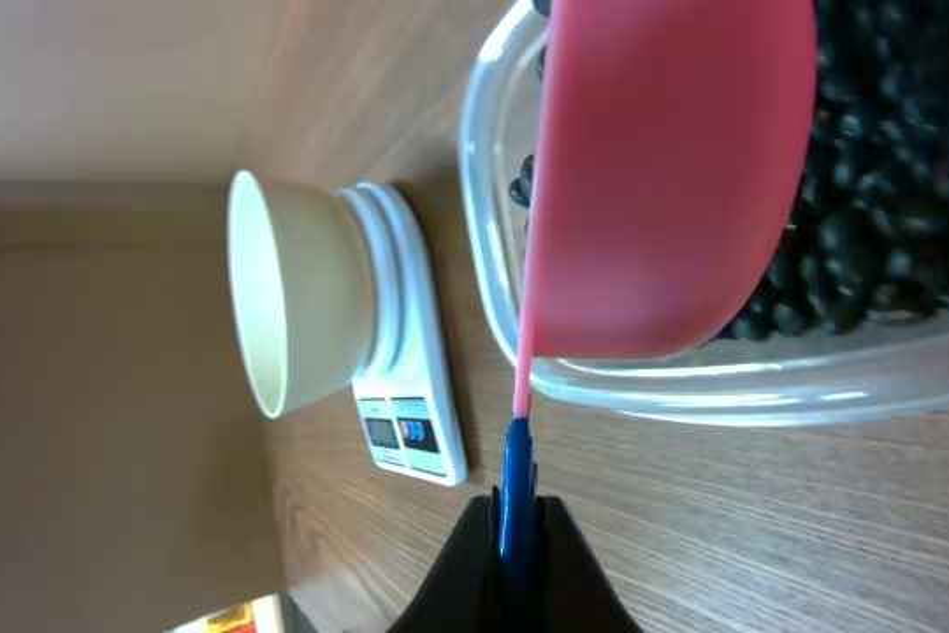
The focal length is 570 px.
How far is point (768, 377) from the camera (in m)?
0.118
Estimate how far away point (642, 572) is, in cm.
25.5
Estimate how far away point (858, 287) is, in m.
0.119
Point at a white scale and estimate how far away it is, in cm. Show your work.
Position in the image: (403, 389)
Edges: (365, 183), (419, 477)
Size in pixels = √((419 - 365)² + (477 - 183)²) = 299 px
Actual size ≈ 21.2 cm
Distance from the camera = focal length × actual size / size in pixels = 570 × 21.2 / 299 = 40.4 cm
